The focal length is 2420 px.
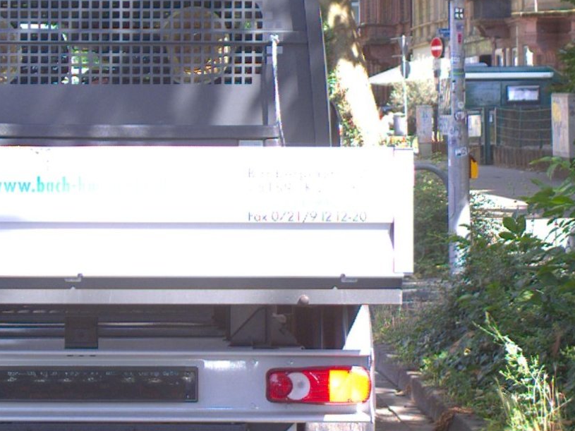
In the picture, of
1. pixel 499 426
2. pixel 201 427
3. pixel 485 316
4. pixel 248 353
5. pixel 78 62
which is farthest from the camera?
pixel 485 316

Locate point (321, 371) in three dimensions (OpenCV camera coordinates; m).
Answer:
(0.11, 0.51, 7.98)

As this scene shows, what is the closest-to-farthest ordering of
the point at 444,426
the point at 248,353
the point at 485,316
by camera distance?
the point at 248,353
the point at 444,426
the point at 485,316

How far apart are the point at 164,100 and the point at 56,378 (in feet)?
7.36

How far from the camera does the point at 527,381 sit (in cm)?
1183

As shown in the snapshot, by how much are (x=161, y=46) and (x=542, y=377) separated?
2066mm

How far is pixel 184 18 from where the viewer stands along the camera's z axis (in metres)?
9.93

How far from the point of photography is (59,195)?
7.49 m

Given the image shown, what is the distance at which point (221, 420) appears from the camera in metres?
7.98

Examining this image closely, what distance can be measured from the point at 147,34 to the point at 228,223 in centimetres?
251

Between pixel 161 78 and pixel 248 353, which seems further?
pixel 161 78

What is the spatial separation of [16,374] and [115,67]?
2304 mm

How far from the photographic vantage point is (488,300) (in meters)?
13.2

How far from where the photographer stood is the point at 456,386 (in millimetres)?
12410

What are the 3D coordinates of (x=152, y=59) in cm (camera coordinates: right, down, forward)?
(-55, -64, 992)

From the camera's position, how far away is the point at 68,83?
986 centimetres

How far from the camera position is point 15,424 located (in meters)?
7.93

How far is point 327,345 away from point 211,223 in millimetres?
930

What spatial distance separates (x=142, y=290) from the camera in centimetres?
754

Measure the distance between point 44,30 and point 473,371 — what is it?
372 cm

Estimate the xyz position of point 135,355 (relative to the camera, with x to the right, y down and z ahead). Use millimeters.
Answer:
(-547, 504, 8743)

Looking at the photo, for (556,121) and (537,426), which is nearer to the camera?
(537,426)
